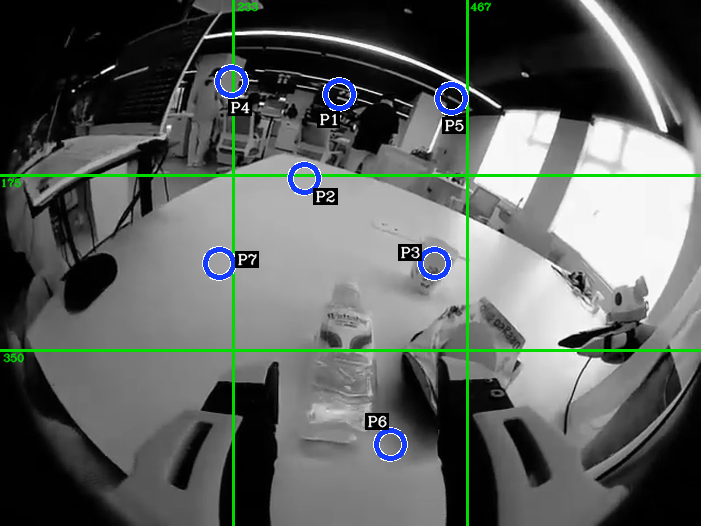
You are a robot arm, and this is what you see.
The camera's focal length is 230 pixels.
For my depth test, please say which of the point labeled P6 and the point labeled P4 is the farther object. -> The point labeled P4
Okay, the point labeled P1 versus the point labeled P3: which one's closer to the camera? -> The point labeled P3
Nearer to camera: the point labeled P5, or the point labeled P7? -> The point labeled P7
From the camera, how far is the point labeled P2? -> Roughly 0.738 metres
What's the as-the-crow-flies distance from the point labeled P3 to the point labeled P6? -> Roughly 0.260 metres
